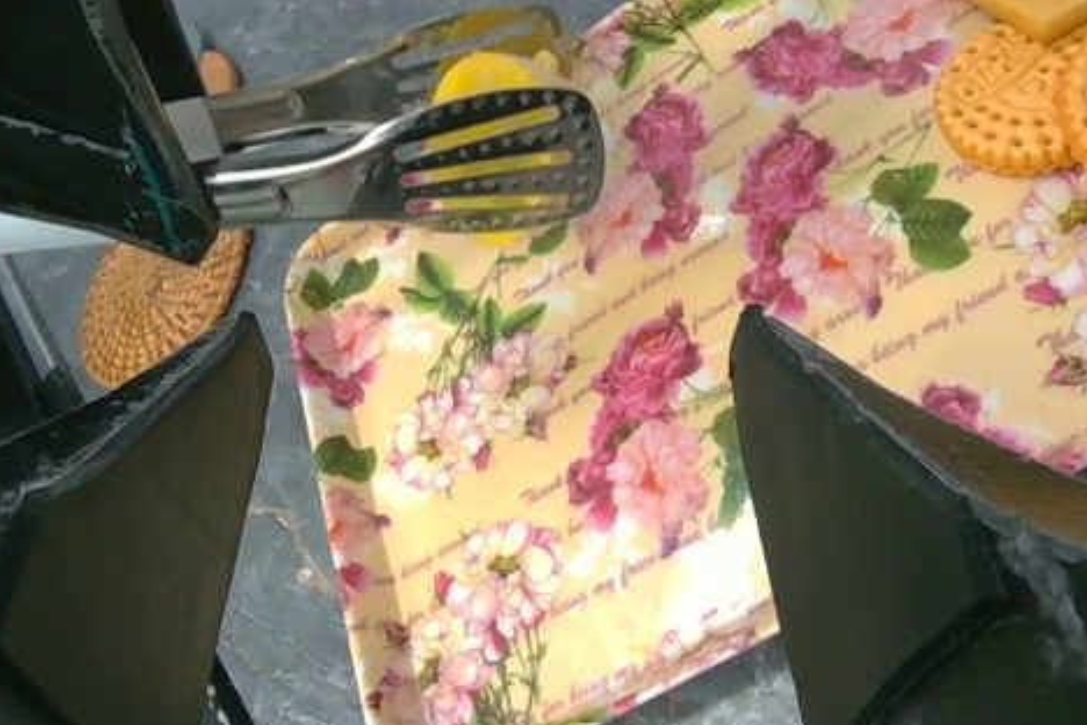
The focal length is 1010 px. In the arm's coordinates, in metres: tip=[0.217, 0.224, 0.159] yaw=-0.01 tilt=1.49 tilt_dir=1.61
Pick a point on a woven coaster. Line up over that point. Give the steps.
Woven coaster: pixel (154, 307)
Going straight down, the gripper lands at: (803, 566)
Offset right in the picture ~ -0.276 m
Offset up in the picture ~ 0.154 m
Picture right, in the arm's axes = (cos(yaw), sin(yaw)) = (cos(-0.01), sin(-0.01)) = (1.000, -0.010)
Picture up, in the arm's axes = (-sin(yaw), cos(yaw)) = (0.010, 1.000)
Move = offset right * picture right + offset up * picture up = -0.276 * (1.000, -0.010) + 0.154 * (0.010, 1.000) = (-0.274, 0.157) m
Target = tip + move = (0.217, 0.224) + (-0.274, 0.157) = (-0.057, 0.381) m
Distance to move = sqrt((-0.274)**2 + 0.157**2) = 0.316 m
Lined up already (within 0.02 m)? 0.316 >= 0.02, so no
